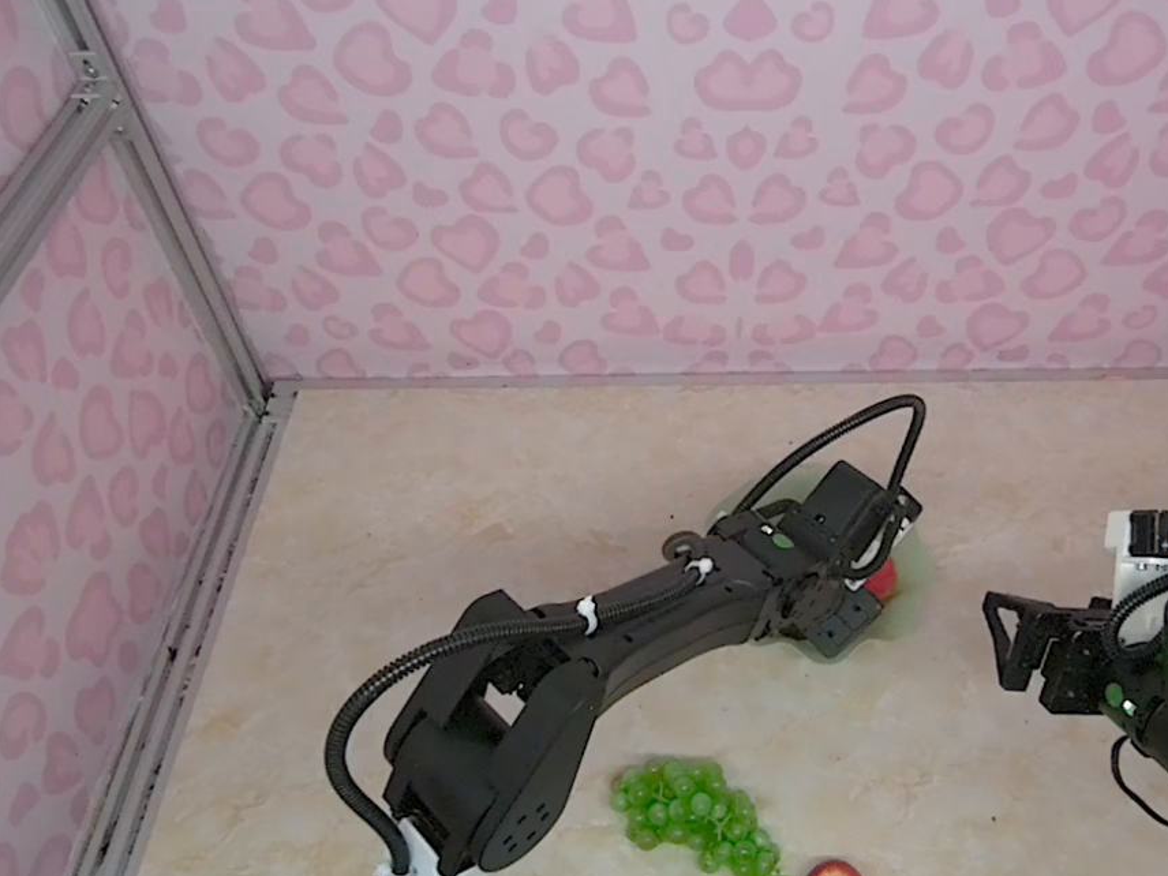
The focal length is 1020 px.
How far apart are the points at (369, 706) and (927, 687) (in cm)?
63.5
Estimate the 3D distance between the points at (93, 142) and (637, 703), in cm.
69.6
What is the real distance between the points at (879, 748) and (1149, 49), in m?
0.70
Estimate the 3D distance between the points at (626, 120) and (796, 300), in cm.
29.1
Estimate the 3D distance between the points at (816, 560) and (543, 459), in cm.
53.0
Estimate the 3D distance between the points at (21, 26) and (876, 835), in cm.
100.3
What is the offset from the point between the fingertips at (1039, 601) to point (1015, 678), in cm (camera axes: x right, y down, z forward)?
-4.2, 4.3, -7.5
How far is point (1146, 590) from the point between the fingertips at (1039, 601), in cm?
14.2
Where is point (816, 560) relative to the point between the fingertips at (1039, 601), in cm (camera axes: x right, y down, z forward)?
-17.6, -3.7, -6.5
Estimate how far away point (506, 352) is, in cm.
124.0
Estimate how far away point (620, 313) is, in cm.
119.6
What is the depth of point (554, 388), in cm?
123.8
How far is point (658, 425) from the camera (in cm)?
119.0
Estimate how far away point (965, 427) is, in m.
1.19
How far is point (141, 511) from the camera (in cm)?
105.2
